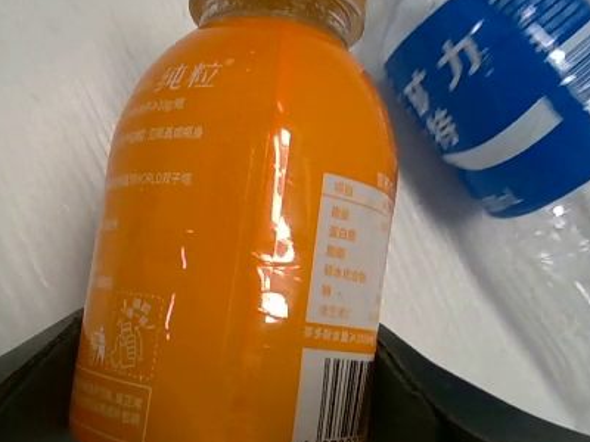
depth at the bottle located at (239,268)	0.10 m
pixel (344,428) z-depth	0.10 m
